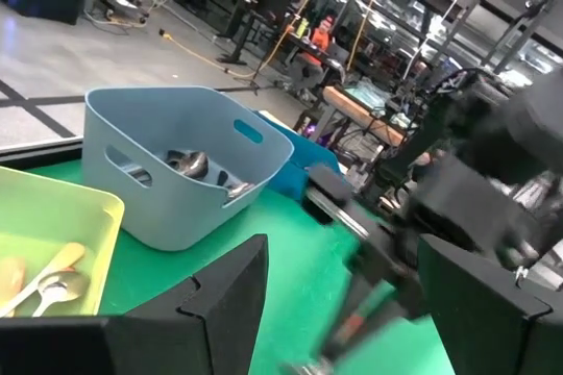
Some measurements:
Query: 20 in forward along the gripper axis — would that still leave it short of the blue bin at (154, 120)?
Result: no
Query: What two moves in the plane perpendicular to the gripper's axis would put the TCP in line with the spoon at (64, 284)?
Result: Left: 22.1 cm and down: 11.7 cm.
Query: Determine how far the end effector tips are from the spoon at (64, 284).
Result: About 28.8 cm.
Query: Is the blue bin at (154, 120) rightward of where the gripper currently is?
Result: no
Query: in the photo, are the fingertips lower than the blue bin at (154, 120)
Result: Yes.
